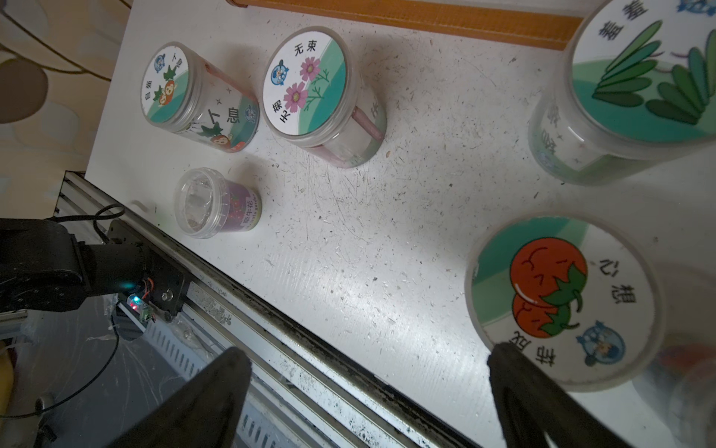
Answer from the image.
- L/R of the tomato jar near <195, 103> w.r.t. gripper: Left
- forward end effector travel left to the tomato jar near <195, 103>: 211 mm
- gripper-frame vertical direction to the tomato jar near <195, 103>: Up
